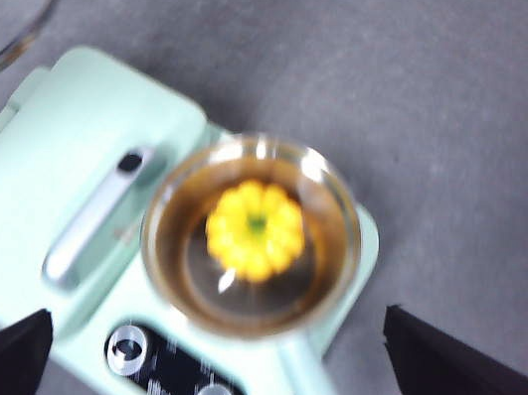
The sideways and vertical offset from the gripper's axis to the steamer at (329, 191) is 7.7 cm right and 2.5 cm down.
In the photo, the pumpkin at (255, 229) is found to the right of the gripper.
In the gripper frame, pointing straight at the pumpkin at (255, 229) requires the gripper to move down.
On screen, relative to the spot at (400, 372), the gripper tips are higher.
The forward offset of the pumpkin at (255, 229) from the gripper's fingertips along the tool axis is 21.8 cm.
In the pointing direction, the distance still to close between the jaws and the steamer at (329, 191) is 19.3 cm.
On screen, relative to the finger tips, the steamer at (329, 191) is higher.
